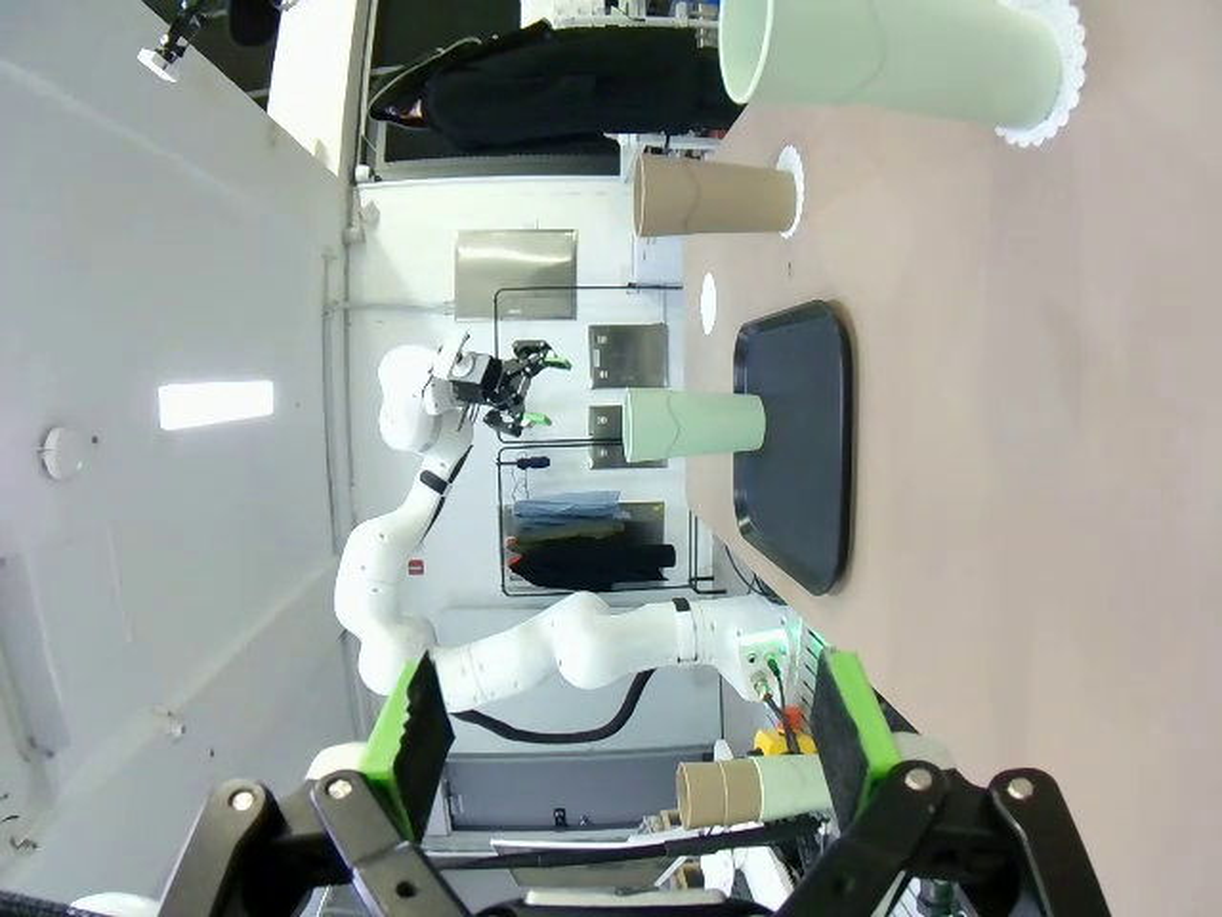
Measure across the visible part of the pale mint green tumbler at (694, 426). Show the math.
Actual size ≈ 7.1 cm
Opposite edges: (694, 392), (694, 455)
Apparent size = 455 − 392 = 63 px
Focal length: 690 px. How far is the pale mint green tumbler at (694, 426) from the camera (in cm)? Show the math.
Depth = focal length × actual size / apparent size = 690 × 7.1 / 63 = 77.8 cm
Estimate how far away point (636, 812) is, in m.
4.865
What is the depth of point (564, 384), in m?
4.402
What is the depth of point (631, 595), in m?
4.406
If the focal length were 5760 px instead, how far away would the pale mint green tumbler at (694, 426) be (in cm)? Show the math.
Depth = focal length × actual size / apparent size = 5760 × 7.1 / 63 = 649.1 cm
